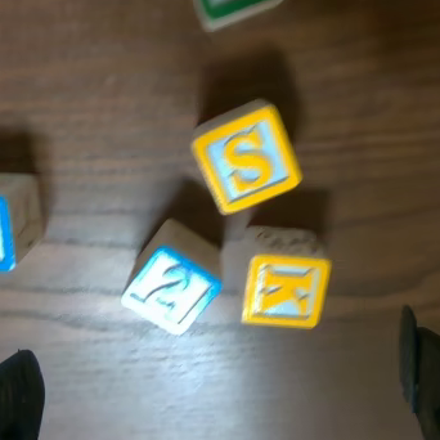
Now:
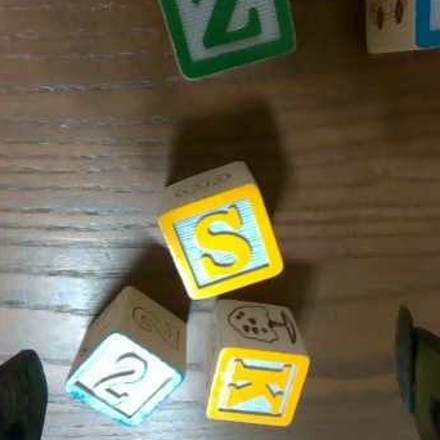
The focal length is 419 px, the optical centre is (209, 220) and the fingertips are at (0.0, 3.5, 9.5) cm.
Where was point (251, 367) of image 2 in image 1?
[279, 272]
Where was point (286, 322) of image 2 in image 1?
[308, 239]
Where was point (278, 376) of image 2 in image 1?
[303, 279]
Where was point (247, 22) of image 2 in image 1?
out of view
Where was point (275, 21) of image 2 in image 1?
out of view
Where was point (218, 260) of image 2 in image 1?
[245, 176]
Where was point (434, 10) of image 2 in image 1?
out of view
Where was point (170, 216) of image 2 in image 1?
[203, 140]
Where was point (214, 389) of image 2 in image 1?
[248, 294]
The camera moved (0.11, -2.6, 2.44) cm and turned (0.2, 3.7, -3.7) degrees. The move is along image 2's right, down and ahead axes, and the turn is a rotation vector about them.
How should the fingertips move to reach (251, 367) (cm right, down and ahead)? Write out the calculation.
Match in image 1: (279, 272)
Lens distortion: small
With the camera's turn undone = (279, 272) rotated by (-0.2, -3.7, 3.7) degrees = (248, 277)
Parallax in y = 277 - 367 = -90 px
Pixels from centre = 277 - 220 = 57 px
Depth = (focal length * move down - pixels from centre * move ahead) / parallax = (419 * (-2.6) - 57 * 2.44) / (-90) = (-1089.4 - 139.08) / (-90) = -1228.48 / (-90) = 13.6 cm
Right of the camera = (x - centre x) * depth / focal length = (251 - 209) * 13.6 / 419 = 1.4 cm
Down from the camera = (y - centre y) * depth / focal length = (367 - 220) * 13.6 / 419 = 4.8 cm
Offset = (right, down, depth) - fingertips = (1.4, 4.8, 13.6) - (0.0, 3.5, 9.5) = (1.4, 1.3, 4.1) cm
If I closed now, would that point be between the fingertips? no
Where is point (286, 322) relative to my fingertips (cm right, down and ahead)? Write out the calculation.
Match in image 1: (308, 239)
Lens distortion: small
With the camera's turn undone = (308, 239) rotated by (-0.2, -3.7, 3.7) degrees = (278, 246)
Parallax in y = 246 - 322 = -76 px
Pixels from centre = 246 - 220 = 26 px
Depth = (focal length * move down - pixels from centre * move ahead) / parallax = (419 * (-2.6) - 26 * 2.44) / (-76) = (-1089.4 - 63.44) / (-76) = -1152.84 / (-76) = 15.2 cm
Right of the camera = (x - centre x) * depth / focal length = (286 - 209) * 15.2 / 419 = 2.8 cm
Down from the camera = (y - centre y) * depth / focal length = (322 - 220) * 15.2 / 419 = 3.7 cm
Offset = (right, down, depth) - fingertips = (2.8, 3.7, 15.2) - (0.0, 3.5, 9.5) = (2.8, 0.2, 5.7) cm
If I closed now, would that point be between the fingertips? no
